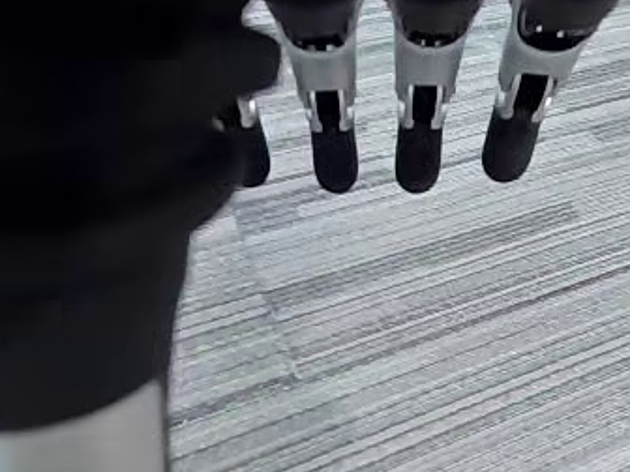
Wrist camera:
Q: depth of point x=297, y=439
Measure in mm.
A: ~550 millimeters
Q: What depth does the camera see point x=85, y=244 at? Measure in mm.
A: ~72 millimeters
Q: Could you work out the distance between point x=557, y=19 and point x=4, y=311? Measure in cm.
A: ~11.1 centimeters
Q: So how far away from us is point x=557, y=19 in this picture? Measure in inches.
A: ~4.8 inches
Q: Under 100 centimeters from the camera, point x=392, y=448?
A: Yes
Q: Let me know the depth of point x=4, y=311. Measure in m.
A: ~0.076 meters
